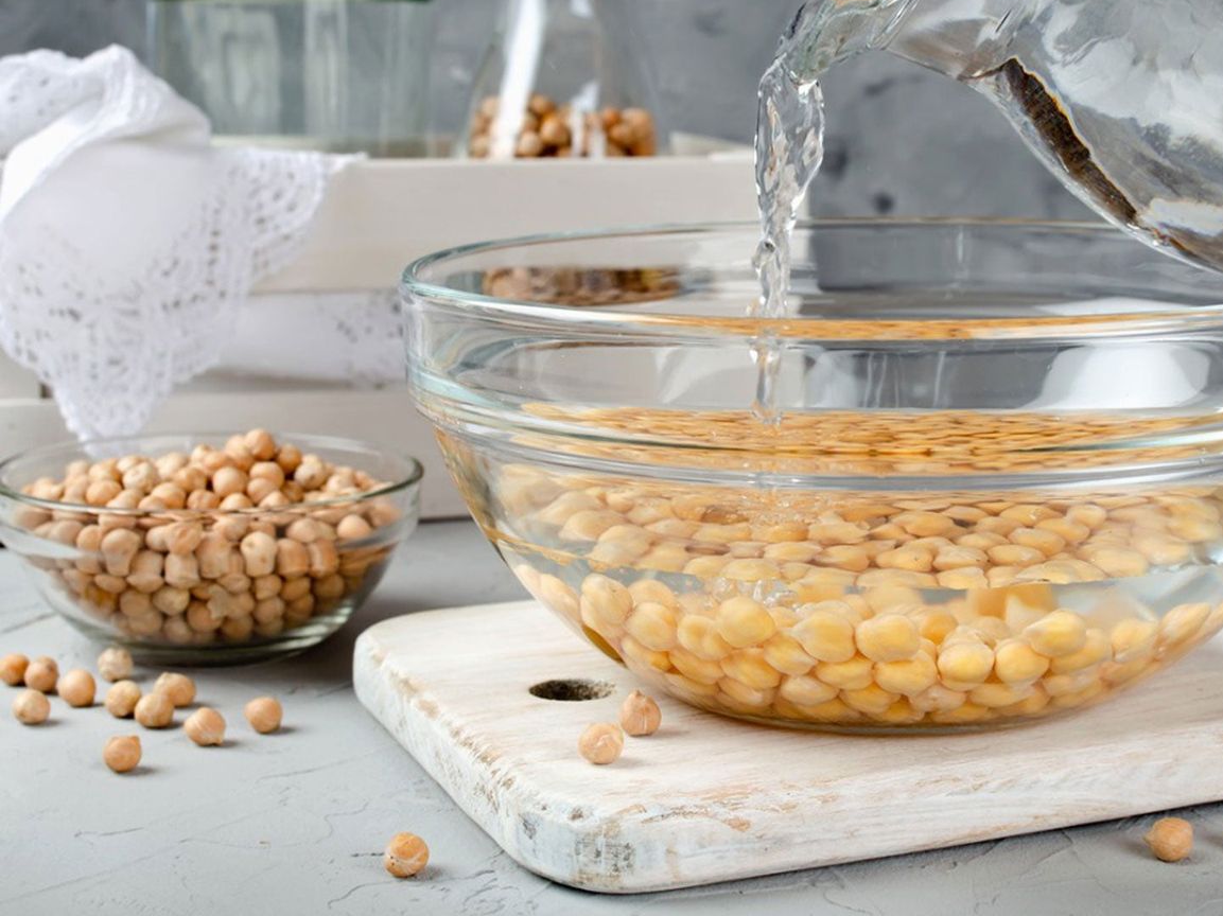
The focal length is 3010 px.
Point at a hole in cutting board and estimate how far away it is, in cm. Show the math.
Location: (572, 689)
Opposite edges: (528, 689), (615, 688)
Span in the image = √((615 − 528)² + (689 − 688)²) = 87 px
Physical span ≈ 2.0 cm
Distance from the camera = focal length × physical span / span in the image = 3010 × 2.0 / 87 = 69.2 cm
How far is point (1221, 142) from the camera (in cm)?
66.0
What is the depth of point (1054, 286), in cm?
78.3
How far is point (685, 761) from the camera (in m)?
0.641
